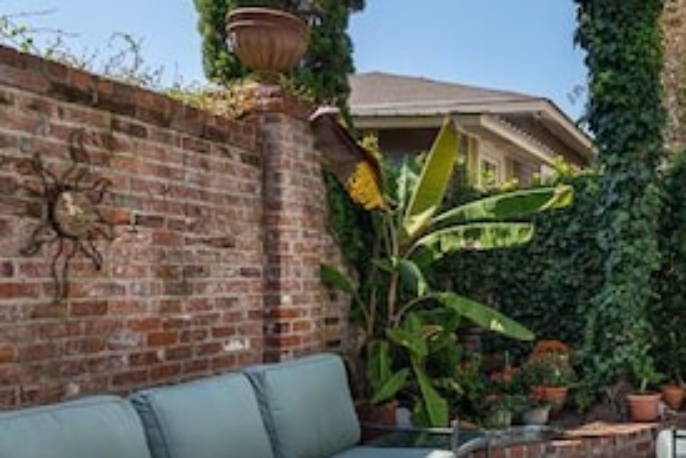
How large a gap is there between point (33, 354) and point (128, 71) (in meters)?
2.14

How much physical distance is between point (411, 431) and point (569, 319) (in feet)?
8.87

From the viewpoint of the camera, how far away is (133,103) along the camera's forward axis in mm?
4791

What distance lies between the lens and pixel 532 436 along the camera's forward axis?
6376 mm

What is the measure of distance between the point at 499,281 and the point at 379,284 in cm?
169

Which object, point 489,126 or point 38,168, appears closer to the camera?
point 38,168

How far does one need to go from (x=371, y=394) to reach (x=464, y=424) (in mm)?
767

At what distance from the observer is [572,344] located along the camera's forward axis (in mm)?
7826

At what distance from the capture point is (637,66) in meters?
7.29

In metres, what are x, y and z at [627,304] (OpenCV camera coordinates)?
(2.43, 0.65, 7.24)

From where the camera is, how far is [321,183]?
6531mm

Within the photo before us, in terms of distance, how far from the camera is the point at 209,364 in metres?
5.40

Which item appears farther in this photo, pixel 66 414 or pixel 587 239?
pixel 587 239

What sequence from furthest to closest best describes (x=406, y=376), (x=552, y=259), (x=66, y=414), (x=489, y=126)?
(x=489, y=126)
(x=552, y=259)
(x=406, y=376)
(x=66, y=414)

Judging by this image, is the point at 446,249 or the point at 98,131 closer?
the point at 98,131

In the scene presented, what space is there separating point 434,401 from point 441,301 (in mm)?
776

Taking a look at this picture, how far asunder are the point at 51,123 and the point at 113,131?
1.45ft

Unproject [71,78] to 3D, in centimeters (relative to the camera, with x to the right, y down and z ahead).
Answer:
(-123, -70, 436)

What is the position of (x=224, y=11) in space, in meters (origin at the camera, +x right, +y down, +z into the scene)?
(-0.93, -1.77, 7.41)

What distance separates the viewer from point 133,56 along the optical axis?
570 centimetres

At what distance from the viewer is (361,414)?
268 inches

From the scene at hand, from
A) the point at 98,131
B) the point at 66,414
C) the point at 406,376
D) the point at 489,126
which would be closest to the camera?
the point at 66,414

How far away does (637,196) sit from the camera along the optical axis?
7.32 meters
